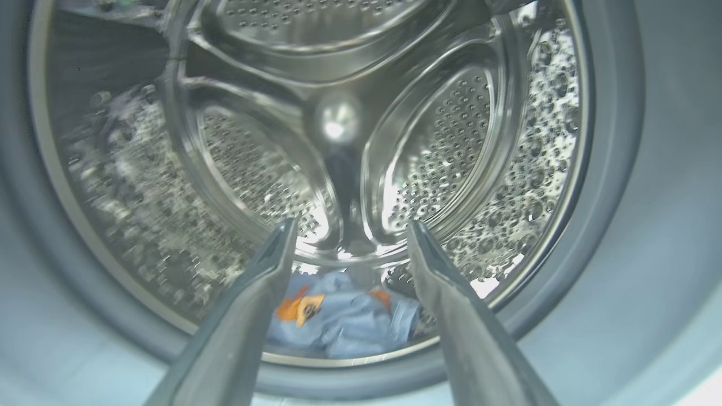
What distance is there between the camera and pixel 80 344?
15.2 centimetres

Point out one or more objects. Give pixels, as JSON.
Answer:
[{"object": "grey seal", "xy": [615, 168]}, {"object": "light blue garment", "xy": [350, 321]}]

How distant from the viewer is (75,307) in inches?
6.27

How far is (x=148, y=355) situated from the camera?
0.582 feet

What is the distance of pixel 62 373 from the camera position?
13.8cm

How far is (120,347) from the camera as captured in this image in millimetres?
170
